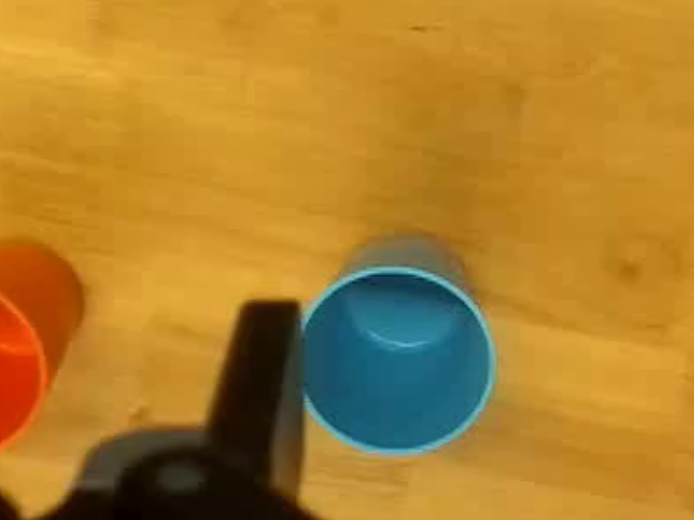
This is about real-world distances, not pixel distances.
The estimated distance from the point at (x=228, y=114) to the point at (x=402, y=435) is 16 cm.
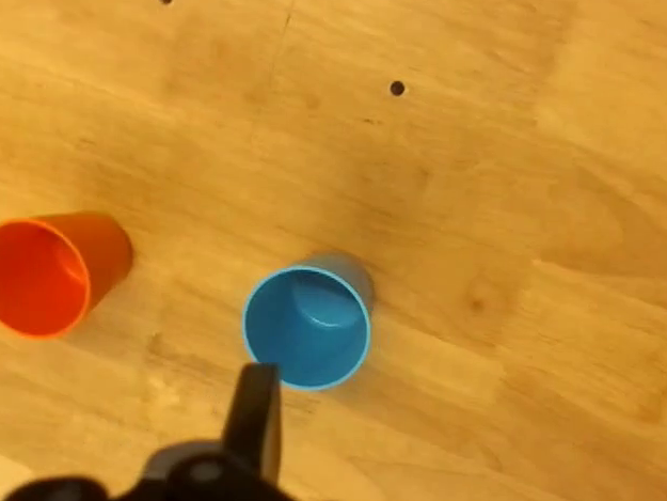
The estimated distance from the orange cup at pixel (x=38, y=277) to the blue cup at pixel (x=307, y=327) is 19 cm.
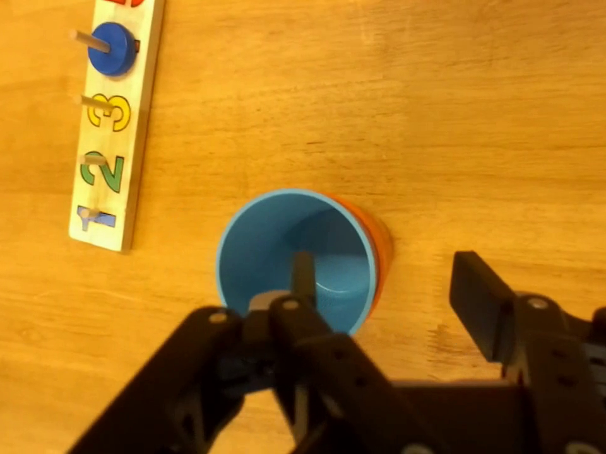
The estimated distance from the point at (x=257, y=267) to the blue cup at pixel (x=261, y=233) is 2 cm.
